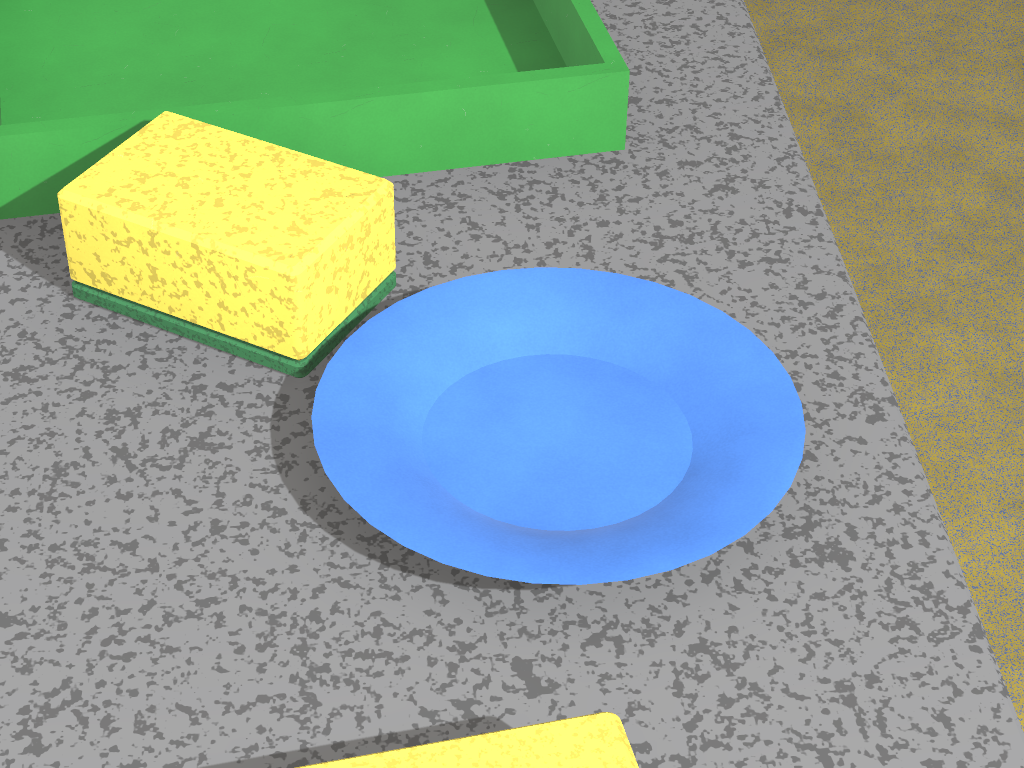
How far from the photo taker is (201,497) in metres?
0.532

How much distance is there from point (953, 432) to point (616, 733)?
1.485m

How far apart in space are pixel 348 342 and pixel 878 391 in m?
0.160

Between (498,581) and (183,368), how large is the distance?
13.1 centimetres

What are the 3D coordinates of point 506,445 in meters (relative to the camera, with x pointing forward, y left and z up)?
(0.545, 0.002, -0.018)

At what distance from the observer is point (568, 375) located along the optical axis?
0.570 meters

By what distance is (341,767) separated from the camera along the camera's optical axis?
41.9 centimetres

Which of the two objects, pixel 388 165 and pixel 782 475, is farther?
pixel 388 165

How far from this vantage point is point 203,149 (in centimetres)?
59.7

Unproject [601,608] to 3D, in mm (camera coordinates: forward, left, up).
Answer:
(500, -24, -59)

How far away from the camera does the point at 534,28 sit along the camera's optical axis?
0.740 metres

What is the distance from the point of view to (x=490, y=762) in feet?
1.379

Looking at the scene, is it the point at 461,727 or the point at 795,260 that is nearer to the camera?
the point at 461,727

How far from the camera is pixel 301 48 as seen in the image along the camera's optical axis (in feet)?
2.377

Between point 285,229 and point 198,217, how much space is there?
0.089ft

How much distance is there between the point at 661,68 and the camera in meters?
0.723

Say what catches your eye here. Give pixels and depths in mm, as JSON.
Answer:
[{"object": "plate", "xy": [558, 426], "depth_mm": 552}]

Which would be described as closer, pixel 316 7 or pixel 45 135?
pixel 45 135
